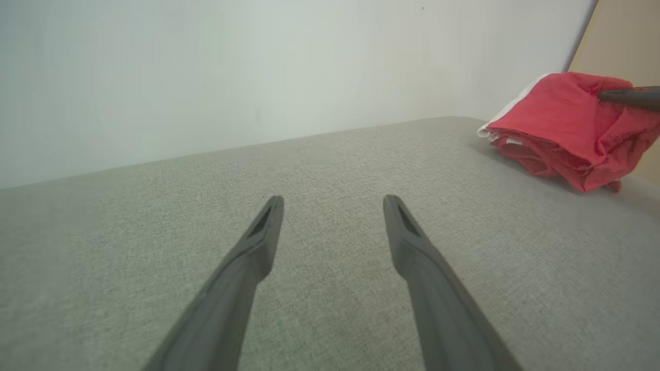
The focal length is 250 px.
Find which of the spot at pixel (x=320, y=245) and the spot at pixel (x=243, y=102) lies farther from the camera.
Seen from the camera, of the spot at pixel (x=320, y=245) and the spot at pixel (x=243, y=102) the further one is the spot at pixel (x=243, y=102).
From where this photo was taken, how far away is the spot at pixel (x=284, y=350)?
In this image, the depth of the spot at pixel (x=284, y=350) is roughly 120 millimetres.
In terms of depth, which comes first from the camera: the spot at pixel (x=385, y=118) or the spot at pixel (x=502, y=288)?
Of the spot at pixel (x=385, y=118) and the spot at pixel (x=502, y=288), the lower depth value goes to the spot at pixel (x=502, y=288).
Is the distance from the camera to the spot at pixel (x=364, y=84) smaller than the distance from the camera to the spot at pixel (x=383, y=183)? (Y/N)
N
